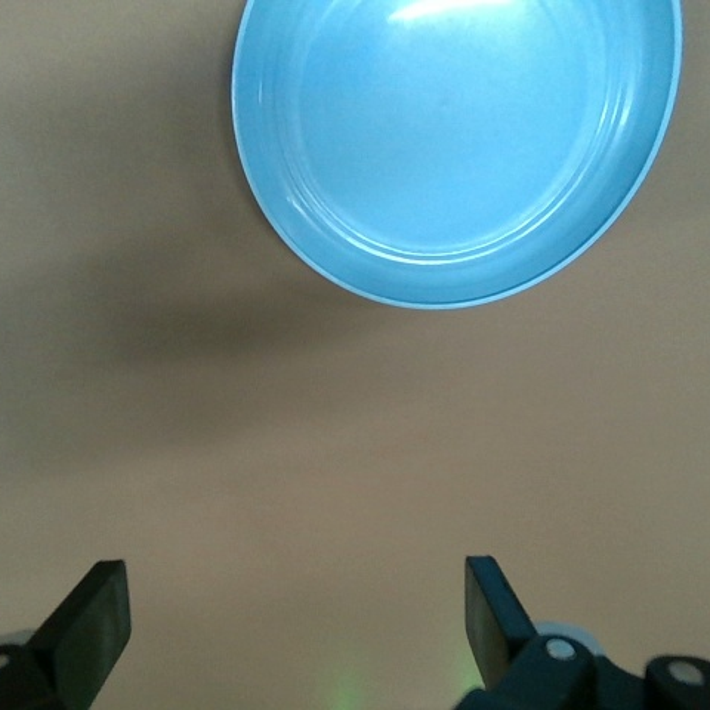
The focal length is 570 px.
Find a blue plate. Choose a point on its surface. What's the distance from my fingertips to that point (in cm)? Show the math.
Where the fingertips would meet: pixel (298, 565), depth ≈ 16.4 cm
Blue plate: pixel (440, 148), depth ≈ 28.4 cm
Ahead = object depth - fingertip depth = 28.4 - 16.4 = 12.0 cm
Right of the fingertips ≈ 6.3 cm
Down from the fingertips ≈ -16.3 cm
Total distance = √(ahead² + right² + down²) = √(12.0² + 6.3² + (-16.3)²) = 21.2 cm
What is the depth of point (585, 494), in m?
0.41
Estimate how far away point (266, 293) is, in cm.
32.9
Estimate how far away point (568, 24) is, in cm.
25.5
